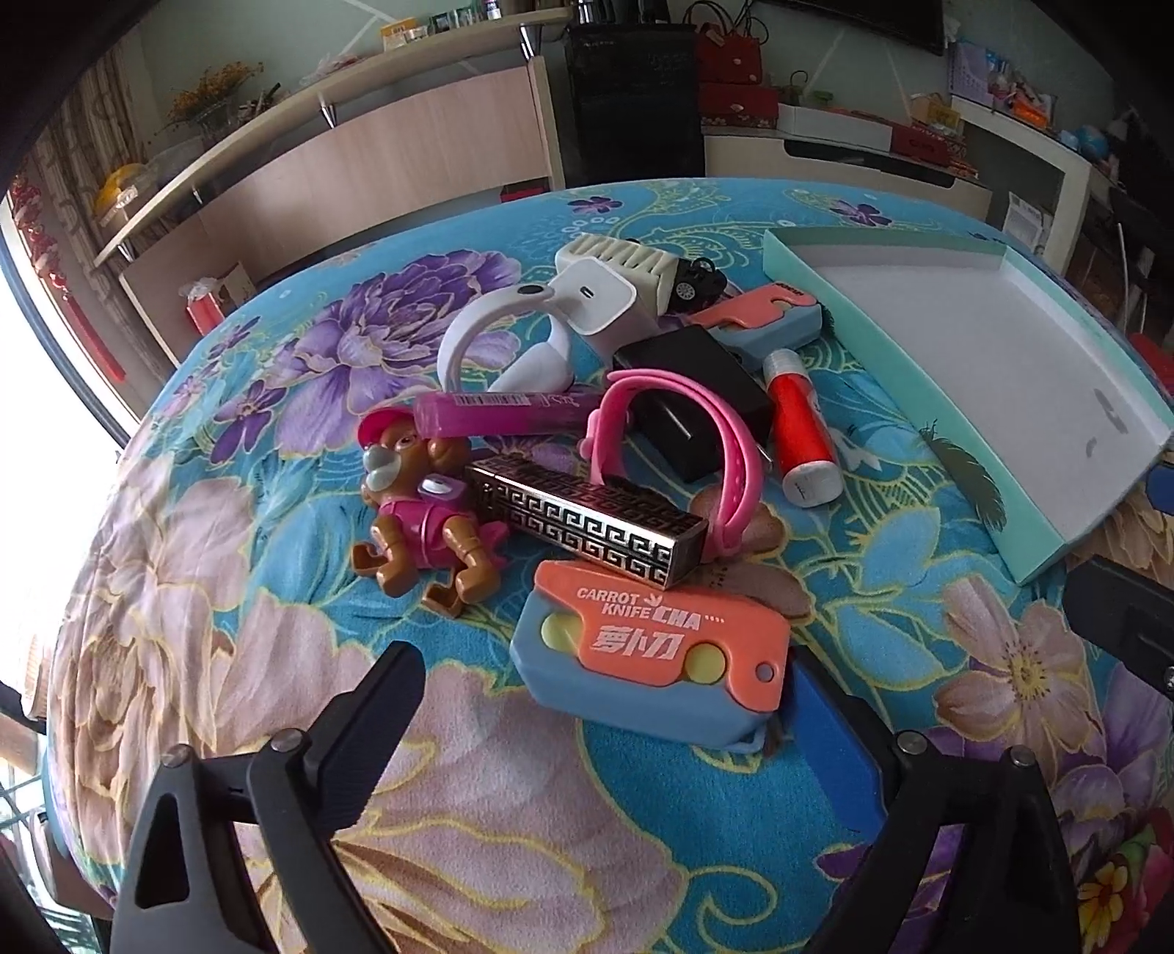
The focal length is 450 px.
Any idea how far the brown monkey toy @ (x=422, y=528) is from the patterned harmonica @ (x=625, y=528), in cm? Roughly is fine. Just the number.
6
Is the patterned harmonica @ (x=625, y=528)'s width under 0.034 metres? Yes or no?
yes
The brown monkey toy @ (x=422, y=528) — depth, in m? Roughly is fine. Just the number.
0.13
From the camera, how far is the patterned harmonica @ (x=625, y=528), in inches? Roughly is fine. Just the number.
5
